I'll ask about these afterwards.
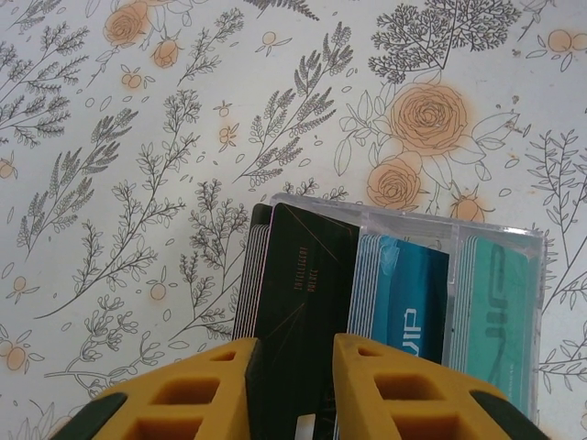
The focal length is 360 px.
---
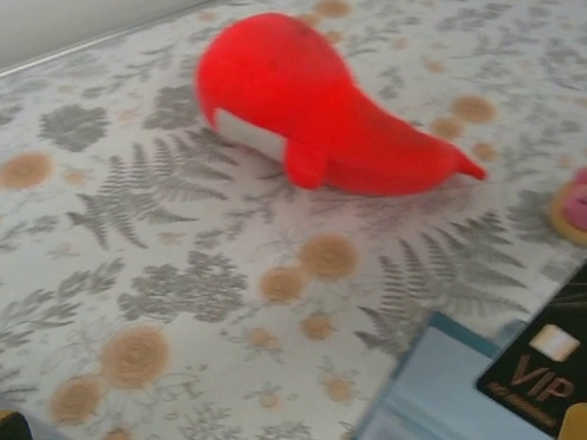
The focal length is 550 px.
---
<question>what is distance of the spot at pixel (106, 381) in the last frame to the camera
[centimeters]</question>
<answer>The estimated depth of the spot at pixel (106, 381) in the last frame from the camera is 32.6 cm.</answer>
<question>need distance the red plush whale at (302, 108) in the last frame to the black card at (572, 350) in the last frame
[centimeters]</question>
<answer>Straight-line distance, the red plush whale at (302, 108) in the last frame to the black card at (572, 350) in the last frame: 26.2 cm.</answer>
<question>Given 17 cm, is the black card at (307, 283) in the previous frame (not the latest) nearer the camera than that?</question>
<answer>yes</answer>
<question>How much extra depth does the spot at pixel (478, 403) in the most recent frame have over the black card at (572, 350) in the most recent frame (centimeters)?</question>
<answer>Measured from the camera, the spot at pixel (478, 403) in the most recent frame sits behind the black card at (572, 350) in the most recent frame by 15.6 cm.</answer>
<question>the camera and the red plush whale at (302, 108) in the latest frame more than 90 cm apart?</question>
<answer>no</answer>
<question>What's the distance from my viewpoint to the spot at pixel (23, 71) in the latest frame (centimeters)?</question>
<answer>The camera sees the spot at pixel (23, 71) in the latest frame at a depth of 51.0 cm.</answer>
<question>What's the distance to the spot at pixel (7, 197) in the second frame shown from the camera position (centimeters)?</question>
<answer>The spot at pixel (7, 197) in the second frame shown appears at a camera distance of 41.4 cm.</answer>
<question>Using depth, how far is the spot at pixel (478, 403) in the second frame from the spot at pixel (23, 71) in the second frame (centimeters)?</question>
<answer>The Euclidean distance from the spot at pixel (478, 403) in the second frame to the spot at pixel (23, 71) in the second frame measures 48.0 cm.</answer>
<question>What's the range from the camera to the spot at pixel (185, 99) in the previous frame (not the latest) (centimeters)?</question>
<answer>From where the picture was taken, the spot at pixel (185, 99) in the previous frame (not the latest) is about 21.7 cm away.</answer>
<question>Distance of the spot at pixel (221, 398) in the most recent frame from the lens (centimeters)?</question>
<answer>The spot at pixel (221, 398) in the most recent frame is at a depth of 32.3 cm.</answer>
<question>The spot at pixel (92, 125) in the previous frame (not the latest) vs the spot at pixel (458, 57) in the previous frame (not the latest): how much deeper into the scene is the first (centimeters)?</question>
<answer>The distance from the camera to the spot at pixel (92, 125) in the previous frame (not the latest) exceeds that to the spot at pixel (458, 57) in the previous frame (not the latest) by 3.0 cm.</answer>
